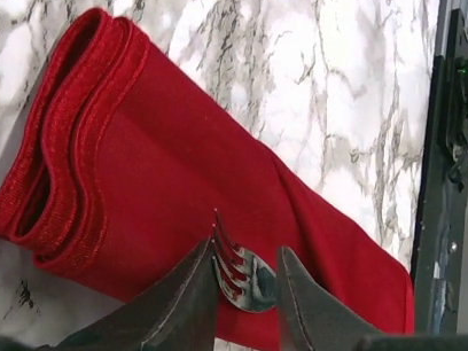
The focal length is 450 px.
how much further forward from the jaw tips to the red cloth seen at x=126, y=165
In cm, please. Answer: Around 1.3 cm.
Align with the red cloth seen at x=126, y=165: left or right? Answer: Left.
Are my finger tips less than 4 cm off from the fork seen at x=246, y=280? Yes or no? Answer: Yes.
